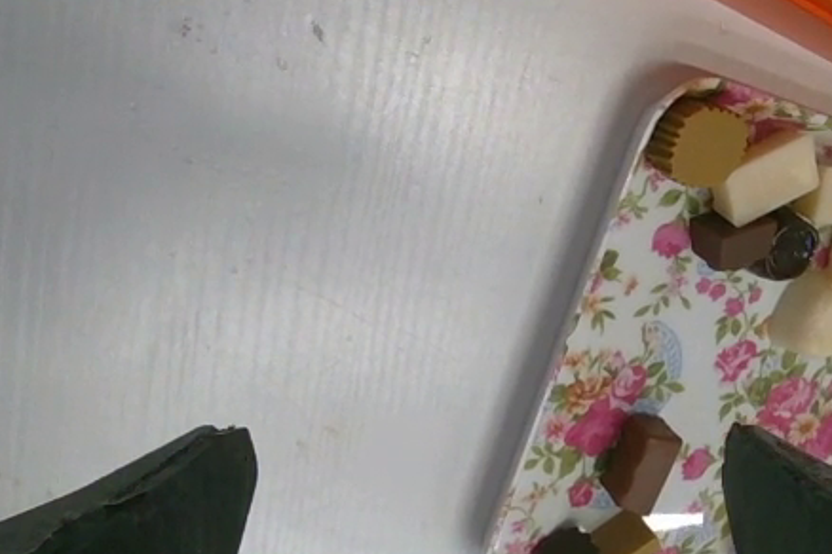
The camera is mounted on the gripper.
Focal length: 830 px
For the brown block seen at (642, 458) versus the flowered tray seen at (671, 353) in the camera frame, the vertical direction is down.
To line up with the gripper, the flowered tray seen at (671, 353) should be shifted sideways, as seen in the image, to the left.
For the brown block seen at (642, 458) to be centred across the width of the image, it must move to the left.
